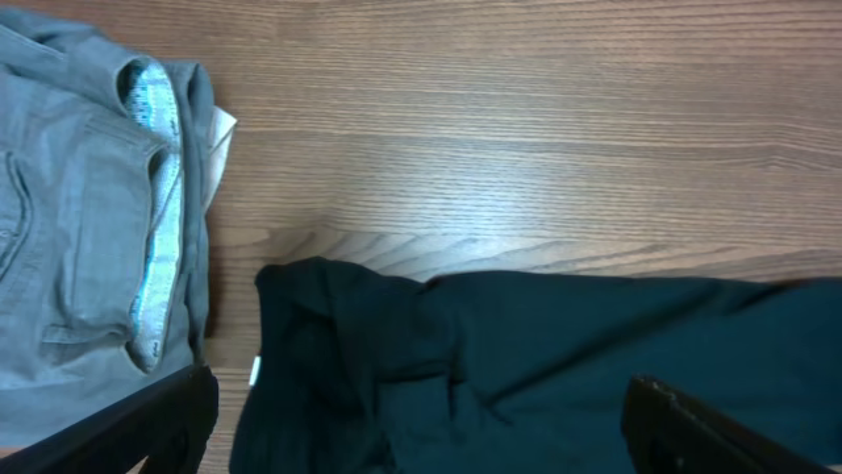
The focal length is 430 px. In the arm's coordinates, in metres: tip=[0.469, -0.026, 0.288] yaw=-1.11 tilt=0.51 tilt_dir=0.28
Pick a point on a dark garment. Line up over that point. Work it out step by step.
Dark garment: at (457, 374)
Where the gripper would land: (388, 292)
Offset right in the image ≈ 0.061 m
Offset up in the image ≈ -0.072 m
Image right, in the arm's axes = (cos(yaw), sin(yaw)) = (cos(-1.11), sin(-1.11)) = (0.445, -0.896)
Image up, in the arm's axes = (-sin(yaw), cos(yaw)) = (0.896, 0.445)
Move = offset right · image right + offset up · image up = 0.061 · (0.445, -0.896) + (-0.072) · (0.896, 0.445) = (-0.037, -0.087) m
Target = tip + move = (0.469, -0.026) + (-0.037, -0.087) = (0.432, -0.113) m
Length of the move = √((-0.037)² + (-0.087)²) = 0.095 m
Lined up before moving (within 0.02 m)? 0.095 ≥ 0.02, so no
